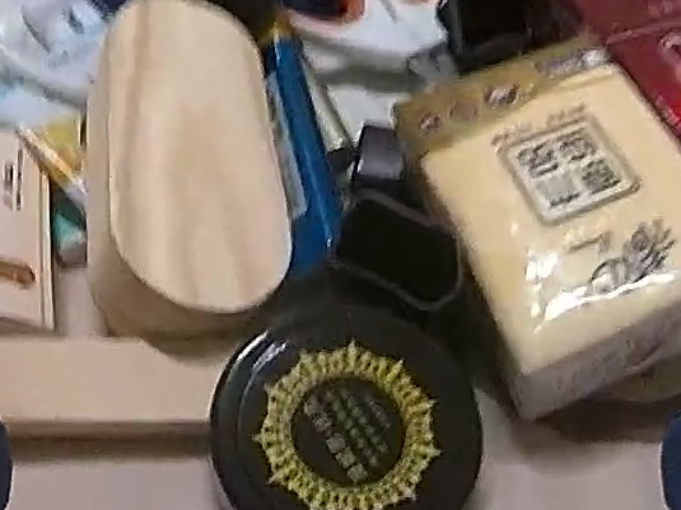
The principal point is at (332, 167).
Question: Give the 3D coordinates of the cream packet relative to the camera origin, in m, with the axis convention x right, y down, z forward.
Answer: (0.048, 0.004, 0.147)

Question: Hey, could you tell me where the gold emblem sits relative to the gripper camera? Give me x, y, z in m, with the axes defined as x right, y down, z forward.
Answer: (0.003, 0.042, 0.130)

